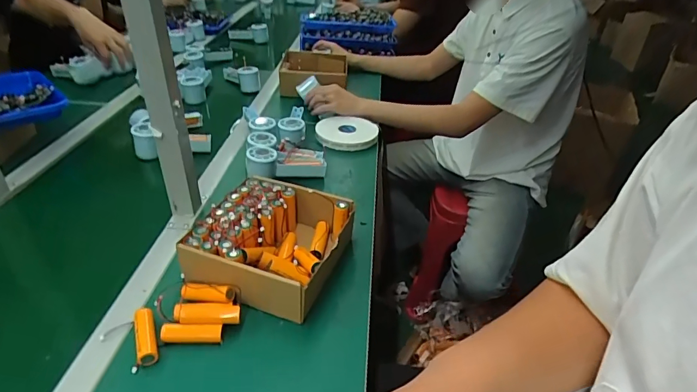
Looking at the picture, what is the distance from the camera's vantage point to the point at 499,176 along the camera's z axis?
48.34 inches

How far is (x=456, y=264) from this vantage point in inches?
40.51

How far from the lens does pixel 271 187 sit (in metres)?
0.683

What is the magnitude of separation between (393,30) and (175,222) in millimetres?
1193

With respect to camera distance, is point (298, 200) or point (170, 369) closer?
point (170, 369)

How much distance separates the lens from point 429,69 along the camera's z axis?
1.462 metres

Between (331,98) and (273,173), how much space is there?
32.3cm

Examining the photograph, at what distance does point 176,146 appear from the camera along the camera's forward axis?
0.646 metres

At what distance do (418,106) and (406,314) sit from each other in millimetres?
781

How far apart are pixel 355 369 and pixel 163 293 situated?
10.40 inches

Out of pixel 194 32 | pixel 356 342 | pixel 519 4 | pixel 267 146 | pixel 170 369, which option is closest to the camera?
pixel 170 369

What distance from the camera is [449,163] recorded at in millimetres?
1399

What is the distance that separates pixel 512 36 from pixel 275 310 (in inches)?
36.65

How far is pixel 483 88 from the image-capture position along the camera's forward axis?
1033 millimetres

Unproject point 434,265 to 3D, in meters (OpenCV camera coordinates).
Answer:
(0.287, 0.234, 1.449)

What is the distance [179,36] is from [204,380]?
123.2 centimetres

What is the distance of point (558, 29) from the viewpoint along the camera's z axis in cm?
99.3

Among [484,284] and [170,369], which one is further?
[484,284]

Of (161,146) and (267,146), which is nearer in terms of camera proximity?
(161,146)

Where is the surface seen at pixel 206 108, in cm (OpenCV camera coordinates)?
(-37.3, -23.1, 113.8)

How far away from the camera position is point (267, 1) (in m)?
1.915

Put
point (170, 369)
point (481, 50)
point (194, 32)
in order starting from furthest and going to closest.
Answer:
point (194, 32)
point (481, 50)
point (170, 369)

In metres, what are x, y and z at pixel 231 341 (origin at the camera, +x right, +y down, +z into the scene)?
(-0.142, 0.177, 0.527)
